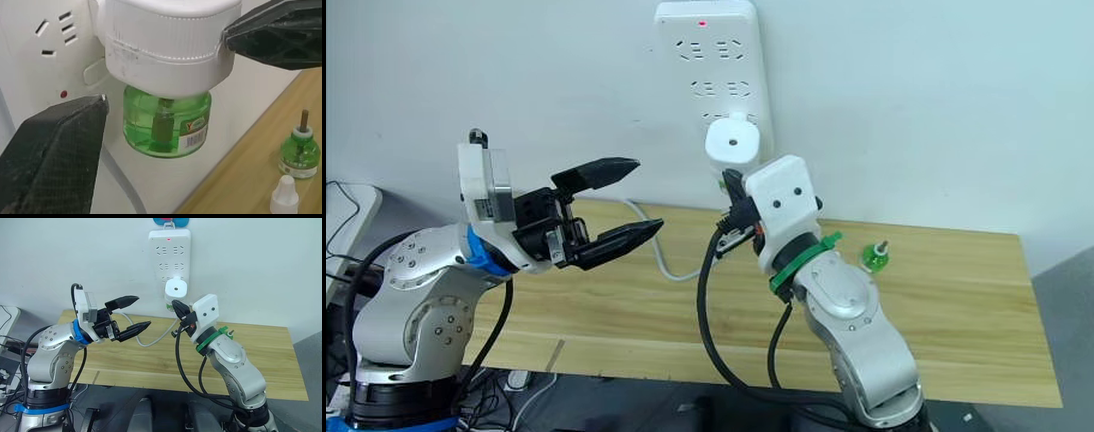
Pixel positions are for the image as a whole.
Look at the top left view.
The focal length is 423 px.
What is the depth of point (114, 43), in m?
0.189
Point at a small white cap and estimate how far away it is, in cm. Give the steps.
Position in the image: (284, 198)
Opposite edges: (272, 195), (299, 200)
Size in the image = √((299 - 272)² + (200 - 195)²) = 27 px
Actual size ≈ 2.6 cm
Distance from the camera = focal length · actual size / size in the image = 423 · 2.6 / 27 = 40.7 cm
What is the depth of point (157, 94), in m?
0.182
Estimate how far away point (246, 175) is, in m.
0.458
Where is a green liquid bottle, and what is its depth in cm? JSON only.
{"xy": [167, 121], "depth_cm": 19.0}
